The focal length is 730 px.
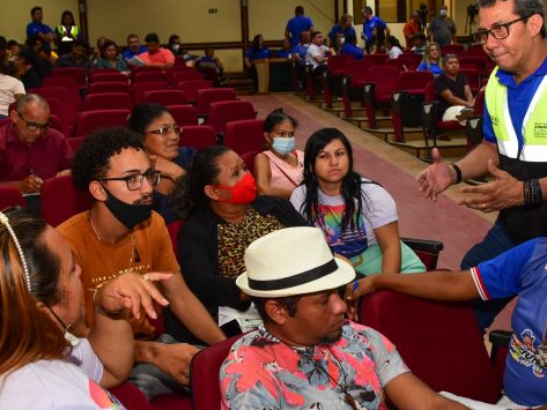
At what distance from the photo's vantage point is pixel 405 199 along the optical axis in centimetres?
617

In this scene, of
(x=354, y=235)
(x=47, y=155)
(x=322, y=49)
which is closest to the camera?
(x=354, y=235)

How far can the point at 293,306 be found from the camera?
5.75 feet

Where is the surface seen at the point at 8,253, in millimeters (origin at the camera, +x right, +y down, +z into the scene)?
(-432, 80, 1210)

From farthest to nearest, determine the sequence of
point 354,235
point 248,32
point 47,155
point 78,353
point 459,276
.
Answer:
point 248,32
point 47,155
point 354,235
point 459,276
point 78,353

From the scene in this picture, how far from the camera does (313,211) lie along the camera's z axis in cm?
321

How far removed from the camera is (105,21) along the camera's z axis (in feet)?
61.3

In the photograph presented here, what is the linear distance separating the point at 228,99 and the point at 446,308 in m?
5.56

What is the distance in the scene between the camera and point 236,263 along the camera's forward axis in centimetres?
290

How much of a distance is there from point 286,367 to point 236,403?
17 centimetres

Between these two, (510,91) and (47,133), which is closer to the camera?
(510,91)

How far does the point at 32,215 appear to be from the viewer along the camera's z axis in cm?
140

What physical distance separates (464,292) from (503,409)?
0.38m

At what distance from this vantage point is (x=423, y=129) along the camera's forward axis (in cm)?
788

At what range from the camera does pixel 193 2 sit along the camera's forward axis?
18.7 m

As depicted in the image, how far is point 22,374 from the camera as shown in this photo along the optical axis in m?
1.16

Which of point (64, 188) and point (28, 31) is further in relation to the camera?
point (28, 31)

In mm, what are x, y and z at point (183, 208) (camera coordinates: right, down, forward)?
(-373, 15, 3053)

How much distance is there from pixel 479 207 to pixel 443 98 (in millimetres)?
6070

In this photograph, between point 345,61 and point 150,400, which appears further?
point 345,61

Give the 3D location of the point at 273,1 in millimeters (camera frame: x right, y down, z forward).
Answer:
(6, -5185, 18837)

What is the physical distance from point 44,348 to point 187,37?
18.4 metres

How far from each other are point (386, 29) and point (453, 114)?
24.8 ft
